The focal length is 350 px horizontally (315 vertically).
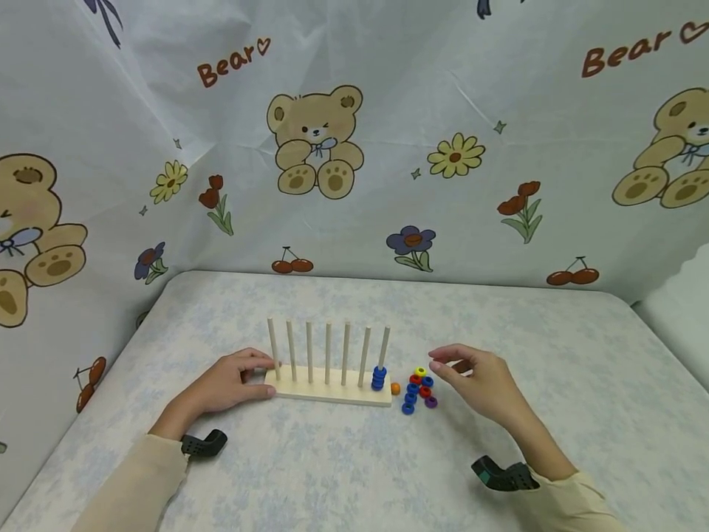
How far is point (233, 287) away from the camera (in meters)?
0.770

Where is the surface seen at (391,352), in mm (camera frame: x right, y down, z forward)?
(66, 176, 647)

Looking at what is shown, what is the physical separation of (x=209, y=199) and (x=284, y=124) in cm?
25.6

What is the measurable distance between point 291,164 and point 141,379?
50.1 centimetres

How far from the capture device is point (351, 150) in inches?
24.75

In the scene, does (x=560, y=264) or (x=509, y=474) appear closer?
(x=509, y=474)

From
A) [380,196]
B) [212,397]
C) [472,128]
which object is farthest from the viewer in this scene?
[380,196]

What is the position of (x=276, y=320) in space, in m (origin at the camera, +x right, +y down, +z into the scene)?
(-0.163, 0.127, 0.706)

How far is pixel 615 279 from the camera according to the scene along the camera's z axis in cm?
81.4

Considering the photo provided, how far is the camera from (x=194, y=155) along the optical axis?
0.582m

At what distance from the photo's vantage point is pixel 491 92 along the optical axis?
53.7cm

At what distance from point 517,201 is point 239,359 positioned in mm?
592

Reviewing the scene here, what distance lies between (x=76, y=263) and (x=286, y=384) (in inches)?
14.90

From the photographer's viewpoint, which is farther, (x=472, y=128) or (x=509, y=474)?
(x=472, y=128)

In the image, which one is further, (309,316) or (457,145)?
(309,316)

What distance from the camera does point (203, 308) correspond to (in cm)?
71.4

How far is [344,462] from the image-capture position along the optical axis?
0.485 meters

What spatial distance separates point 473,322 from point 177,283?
0.658 metres

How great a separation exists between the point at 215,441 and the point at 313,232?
0.455 metres

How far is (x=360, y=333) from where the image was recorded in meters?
0.682

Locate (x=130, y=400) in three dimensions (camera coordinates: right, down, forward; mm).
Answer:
(-367, 247, 529)

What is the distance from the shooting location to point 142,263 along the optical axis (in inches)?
24.99

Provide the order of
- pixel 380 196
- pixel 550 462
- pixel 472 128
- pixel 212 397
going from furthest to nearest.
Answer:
pixel 380 196 > pixel 472 128 > pixel 212 397 > pixel 550 462
